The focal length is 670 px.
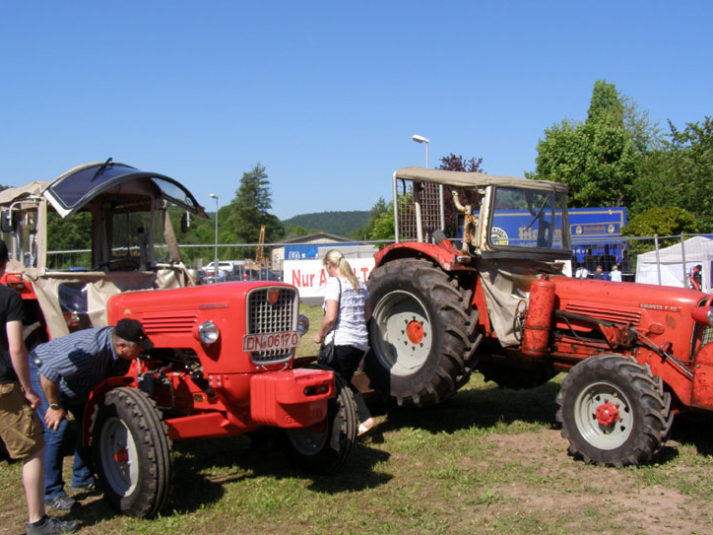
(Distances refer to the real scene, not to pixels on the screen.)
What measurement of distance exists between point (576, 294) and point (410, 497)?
2545 millimetres

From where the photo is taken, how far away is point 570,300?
597cm

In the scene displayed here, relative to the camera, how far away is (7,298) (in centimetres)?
381

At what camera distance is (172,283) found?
663cm

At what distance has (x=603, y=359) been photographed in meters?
5.16

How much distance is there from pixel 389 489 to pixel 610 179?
105 feet

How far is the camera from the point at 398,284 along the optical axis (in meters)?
6.36

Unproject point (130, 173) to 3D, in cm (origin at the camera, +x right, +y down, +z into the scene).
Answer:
(-200, -83, 594)

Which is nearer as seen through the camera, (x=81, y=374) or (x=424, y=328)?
(x=81, y=374)

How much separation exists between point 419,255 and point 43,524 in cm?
406

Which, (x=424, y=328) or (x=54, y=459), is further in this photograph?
(x=424, y=328)

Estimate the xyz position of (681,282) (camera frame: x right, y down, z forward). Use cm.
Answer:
(685, 31, 1392)

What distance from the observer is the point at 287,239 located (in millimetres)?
77102

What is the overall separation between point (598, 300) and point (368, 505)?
280 cm

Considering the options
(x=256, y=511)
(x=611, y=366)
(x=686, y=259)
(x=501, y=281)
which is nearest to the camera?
(x=256, y=511)

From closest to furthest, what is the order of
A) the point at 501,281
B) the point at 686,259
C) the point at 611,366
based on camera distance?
the point at 611,366 < the point at 501,281 < the point at 686,259

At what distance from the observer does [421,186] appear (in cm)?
709

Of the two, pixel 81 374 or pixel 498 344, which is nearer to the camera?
pixel 81 374

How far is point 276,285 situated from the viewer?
456 cm

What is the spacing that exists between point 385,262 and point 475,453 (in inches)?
88.8

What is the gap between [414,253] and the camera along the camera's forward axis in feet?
22.1

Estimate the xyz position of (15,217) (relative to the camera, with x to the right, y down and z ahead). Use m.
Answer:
(-2.93, -0.43, 5.79)

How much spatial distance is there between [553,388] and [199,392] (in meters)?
5.06
